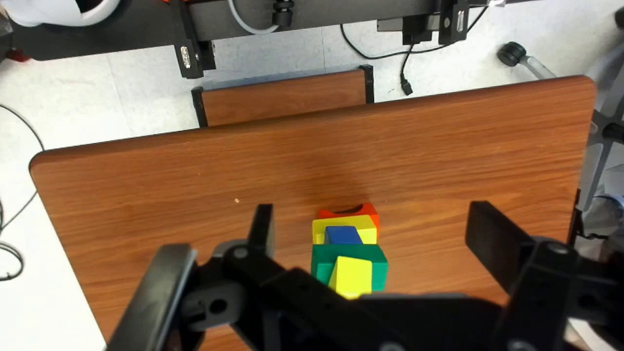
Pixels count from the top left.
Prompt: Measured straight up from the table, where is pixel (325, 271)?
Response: Around 0.113 m.

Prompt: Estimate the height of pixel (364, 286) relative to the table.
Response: Around 0.127 m.

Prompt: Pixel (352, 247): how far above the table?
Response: Around 0.095 m.

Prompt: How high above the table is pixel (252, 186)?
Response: Around 0.000 m.

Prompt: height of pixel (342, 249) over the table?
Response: Around 0.097 m.

